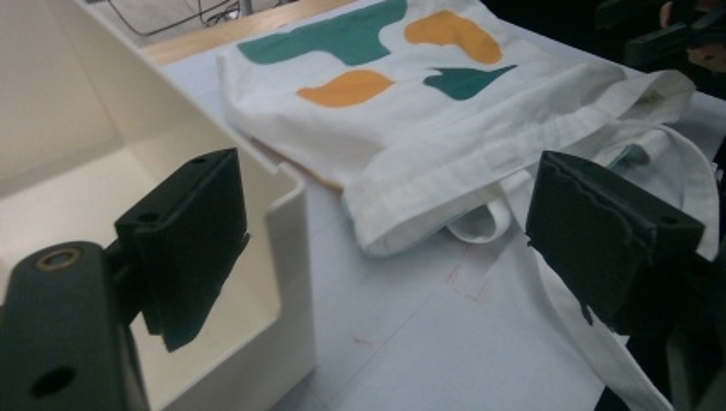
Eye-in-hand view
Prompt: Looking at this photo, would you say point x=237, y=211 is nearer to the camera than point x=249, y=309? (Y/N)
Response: Y

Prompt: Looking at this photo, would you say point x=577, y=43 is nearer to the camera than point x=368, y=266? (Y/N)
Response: N

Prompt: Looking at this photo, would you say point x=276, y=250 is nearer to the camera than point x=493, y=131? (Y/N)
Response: Y

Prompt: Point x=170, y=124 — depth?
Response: Approximately 0.178 meters.

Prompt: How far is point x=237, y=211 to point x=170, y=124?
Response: Around 0.111 meters.

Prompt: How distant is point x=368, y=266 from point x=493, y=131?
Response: approx 0.128 meters

